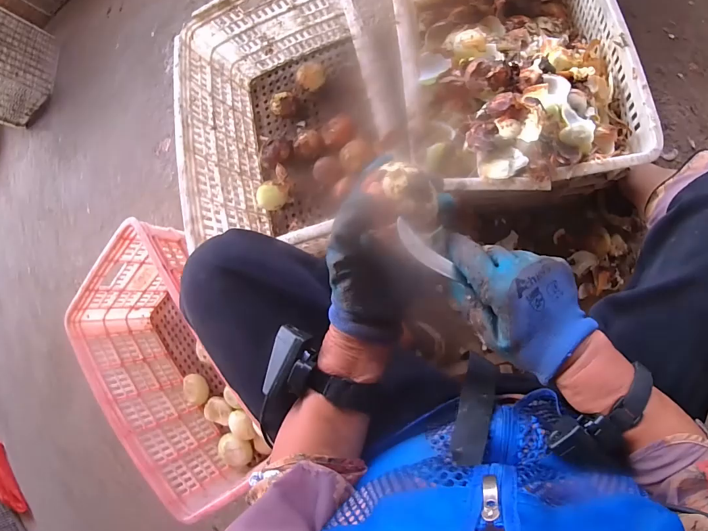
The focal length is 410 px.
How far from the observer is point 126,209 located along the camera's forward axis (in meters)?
1.005

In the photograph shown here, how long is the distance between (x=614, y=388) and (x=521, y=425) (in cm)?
8.8

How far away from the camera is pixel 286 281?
0.406 meters

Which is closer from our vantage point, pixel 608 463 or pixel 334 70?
pixel 608 463

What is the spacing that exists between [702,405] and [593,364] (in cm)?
17.8

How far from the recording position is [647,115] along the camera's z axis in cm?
39.6

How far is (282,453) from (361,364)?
0.122 metres

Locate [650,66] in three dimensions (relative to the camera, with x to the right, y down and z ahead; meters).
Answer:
(0.607, -0.411, 0.596)

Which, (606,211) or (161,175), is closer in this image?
(606,211)

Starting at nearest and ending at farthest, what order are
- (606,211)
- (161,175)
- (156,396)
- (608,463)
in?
1. (608,463)
2. (606,211)
3. (156,396)
4. (161,175)

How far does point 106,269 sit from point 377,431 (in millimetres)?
622

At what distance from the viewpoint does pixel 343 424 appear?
1.169ft

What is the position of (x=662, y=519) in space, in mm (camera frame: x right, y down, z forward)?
(187, 171, 162)

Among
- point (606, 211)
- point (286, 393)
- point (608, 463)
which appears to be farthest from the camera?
point (606, 211)

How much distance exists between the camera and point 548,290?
0.936 feet

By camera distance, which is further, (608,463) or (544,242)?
(544,242)

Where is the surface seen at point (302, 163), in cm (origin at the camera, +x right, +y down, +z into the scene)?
(-10.7, -20.2, 79.2)

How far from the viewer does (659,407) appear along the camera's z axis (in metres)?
0.249

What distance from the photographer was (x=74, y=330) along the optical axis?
714 millimetres

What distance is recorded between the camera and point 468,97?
51.4 cm

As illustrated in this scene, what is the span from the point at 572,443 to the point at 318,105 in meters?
0.793

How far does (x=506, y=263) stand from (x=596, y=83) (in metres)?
0.375

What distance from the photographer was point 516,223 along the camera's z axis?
0.729 meters
